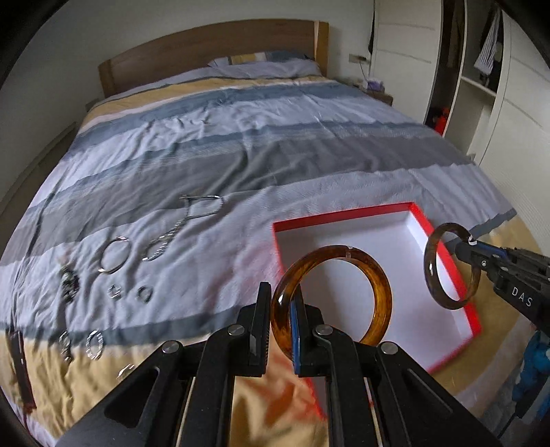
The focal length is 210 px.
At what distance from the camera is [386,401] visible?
1.67 inches

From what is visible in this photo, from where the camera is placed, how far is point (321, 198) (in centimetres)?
31.6

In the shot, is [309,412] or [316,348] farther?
[309,412]

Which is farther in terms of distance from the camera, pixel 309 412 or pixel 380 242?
pixel 380 242

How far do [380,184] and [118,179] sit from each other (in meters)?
0.555

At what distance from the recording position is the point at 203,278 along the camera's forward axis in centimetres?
23.1

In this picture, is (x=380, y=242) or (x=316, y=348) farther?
(x=380, y=242)

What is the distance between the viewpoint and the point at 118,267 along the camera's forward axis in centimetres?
23.5

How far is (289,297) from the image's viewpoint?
105mm

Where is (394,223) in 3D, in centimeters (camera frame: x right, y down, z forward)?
(16.7, -1.6, 27.6)

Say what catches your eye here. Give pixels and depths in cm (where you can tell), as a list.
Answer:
- striped bed cover [240, 144]: 44.1 cm
- thin silver hoop [114, 256]
- red box [343, 216]: 25.4 cm
- silver chain [172, 234]
- amber bangle [379, 296]

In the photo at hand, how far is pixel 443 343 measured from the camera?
17.0cm

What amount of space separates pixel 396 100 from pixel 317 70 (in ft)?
2.378

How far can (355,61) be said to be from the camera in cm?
135.0

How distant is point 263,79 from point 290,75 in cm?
19.5

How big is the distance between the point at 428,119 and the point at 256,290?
1.718m

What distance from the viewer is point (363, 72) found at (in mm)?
1426

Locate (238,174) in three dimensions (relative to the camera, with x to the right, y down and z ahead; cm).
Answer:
(-7.2, -10.5, 35.9)
